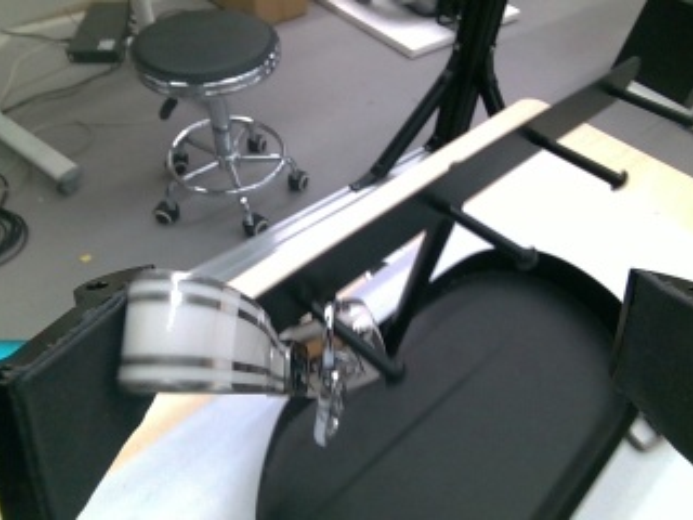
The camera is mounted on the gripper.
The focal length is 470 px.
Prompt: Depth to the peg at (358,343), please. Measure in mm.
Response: approximately 139mm

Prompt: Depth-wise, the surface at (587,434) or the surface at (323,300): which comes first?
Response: the surface at (323,300)

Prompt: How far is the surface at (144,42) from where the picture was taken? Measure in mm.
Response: approximately 953mm

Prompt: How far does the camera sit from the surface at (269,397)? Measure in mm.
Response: approximately 312mm

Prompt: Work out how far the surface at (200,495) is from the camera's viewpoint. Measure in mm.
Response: approximately 272mm

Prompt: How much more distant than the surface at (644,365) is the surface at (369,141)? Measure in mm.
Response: approximately 1389mm

